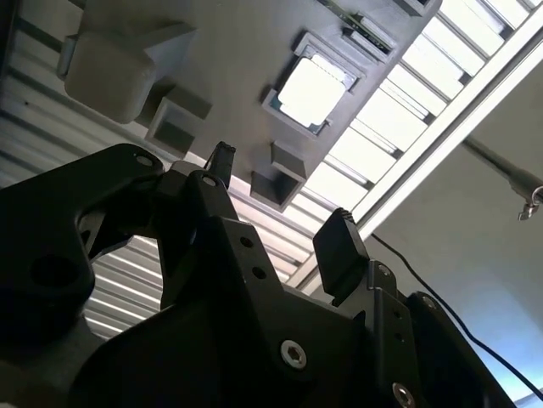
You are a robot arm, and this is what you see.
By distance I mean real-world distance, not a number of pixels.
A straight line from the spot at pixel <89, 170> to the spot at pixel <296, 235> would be 284 mm long.
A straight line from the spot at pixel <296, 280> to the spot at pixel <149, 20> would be 291 mm long.
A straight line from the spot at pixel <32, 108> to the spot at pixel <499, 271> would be 1801 mm long.
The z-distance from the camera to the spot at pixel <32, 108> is 282 mm.
